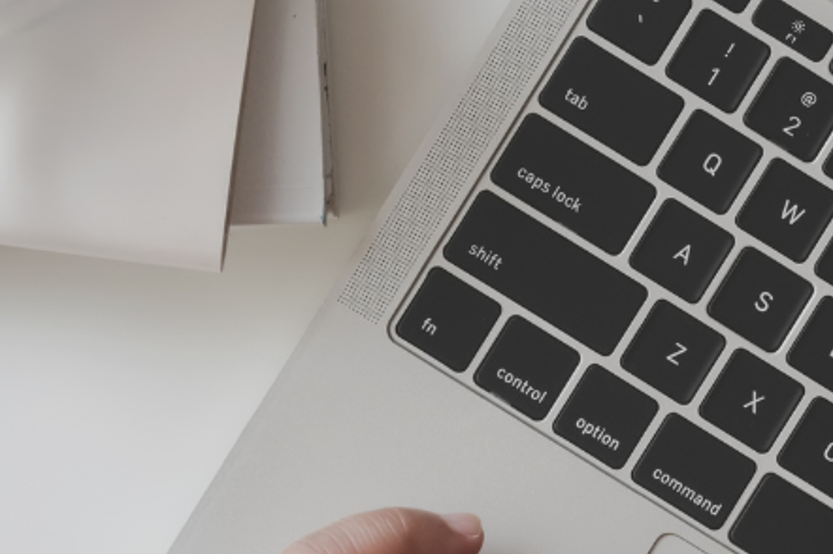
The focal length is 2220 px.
Question: If I drew a straight line from the speaker grille located at x=489, y=100 to the shift key located at x=545, y=274, how long would it be (meters)?
Answer: 0.038 m

Question: Please tell me how long the shift key located at x=545, y=274 is. In meters, please.
Answer: 0.041 m

Question: How far is the shift key located at x=545, y=274 from me, looking through this camera (meters)?
Answer: 0.456 m

